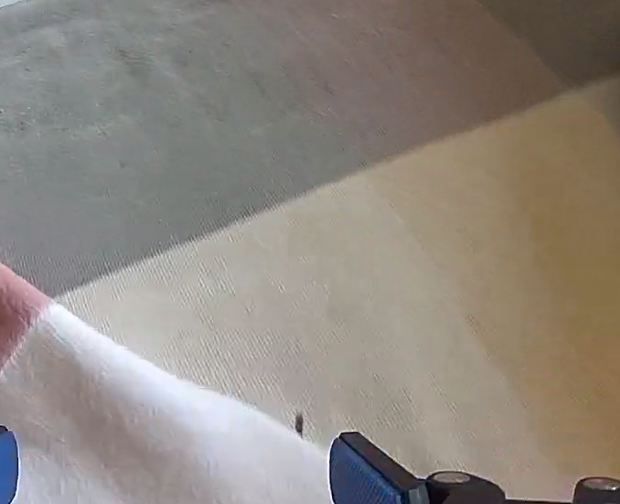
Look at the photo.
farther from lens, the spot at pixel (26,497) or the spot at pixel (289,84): spot at pixel (289,84)
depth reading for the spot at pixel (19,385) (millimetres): 226
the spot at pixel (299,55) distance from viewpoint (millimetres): 342
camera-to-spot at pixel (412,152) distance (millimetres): 302
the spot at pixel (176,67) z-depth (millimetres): 342
